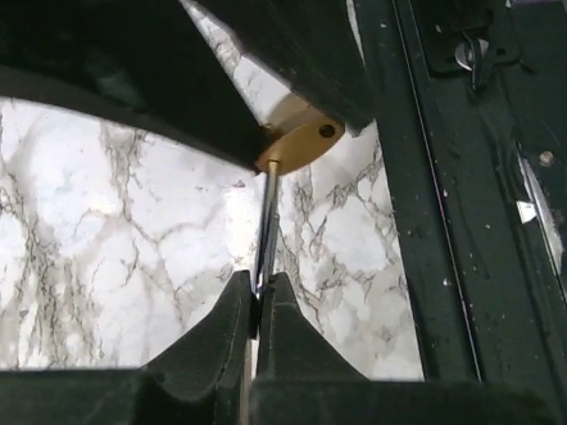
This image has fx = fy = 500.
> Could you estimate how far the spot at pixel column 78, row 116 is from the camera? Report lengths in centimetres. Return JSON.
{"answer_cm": 42.0}
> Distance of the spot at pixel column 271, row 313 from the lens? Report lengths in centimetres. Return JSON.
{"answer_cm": 11.0}
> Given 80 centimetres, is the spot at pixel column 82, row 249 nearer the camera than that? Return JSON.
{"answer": true}
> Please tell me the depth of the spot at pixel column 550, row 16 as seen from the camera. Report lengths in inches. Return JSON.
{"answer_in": 15.7}
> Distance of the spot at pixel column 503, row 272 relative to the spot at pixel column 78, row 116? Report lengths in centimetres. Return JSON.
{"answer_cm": 35.1}
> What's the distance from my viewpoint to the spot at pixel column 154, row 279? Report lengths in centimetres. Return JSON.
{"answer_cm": 36.0}
